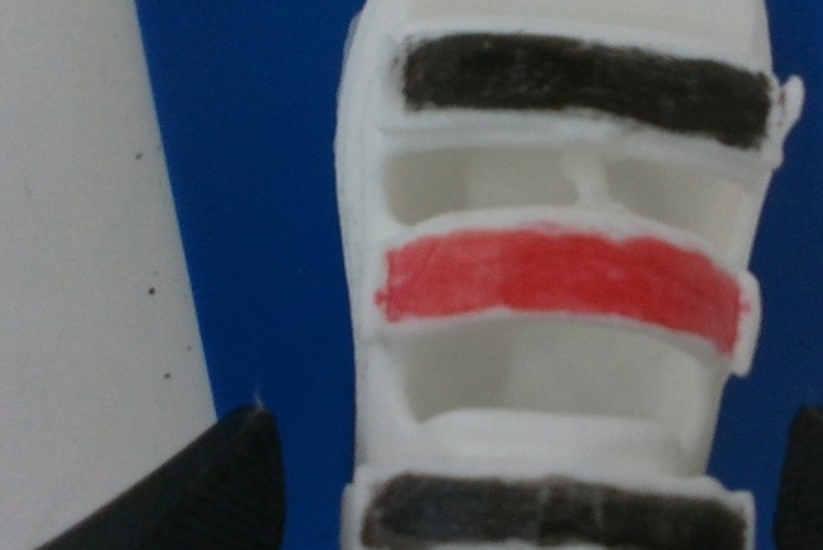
The gripper's vertical error to the shoe, expressed in its own frame, is 3.7 cm up.
